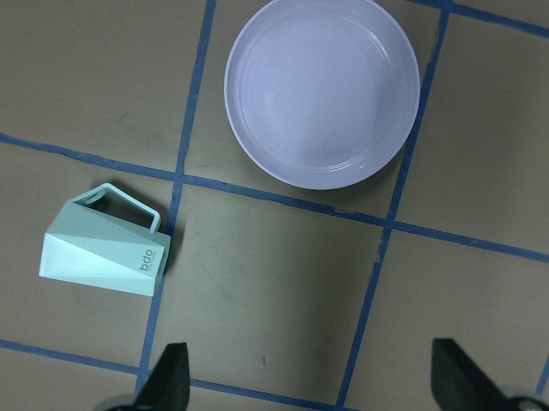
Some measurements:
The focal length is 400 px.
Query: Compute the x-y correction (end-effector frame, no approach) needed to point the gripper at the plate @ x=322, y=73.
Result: right 0.034 metres; up 0.169 metres
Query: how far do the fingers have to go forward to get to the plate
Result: 0.283 metres
